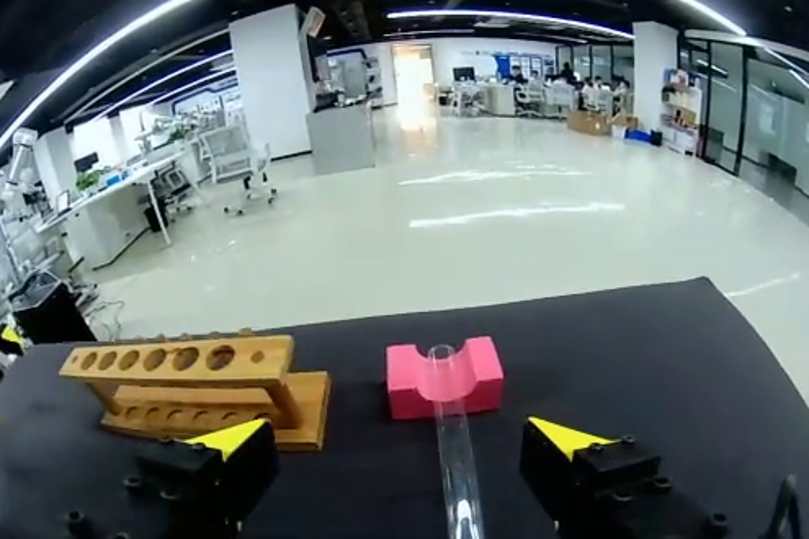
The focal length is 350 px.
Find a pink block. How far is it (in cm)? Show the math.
Position in the image: (473, 381)
Endpoints: (388, 383), (502, 372)
Apparent size = sqrt((502 - 388)^2 + (383 - 372)^2) = 115 px
Physical size: about 7.7 cm
Depth = focal length * physical size / apparent size = 350 * 7.7 / 115 = 23.4 cm
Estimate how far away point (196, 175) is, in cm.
374.2
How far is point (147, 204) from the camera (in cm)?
304.8
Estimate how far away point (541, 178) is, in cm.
304.3
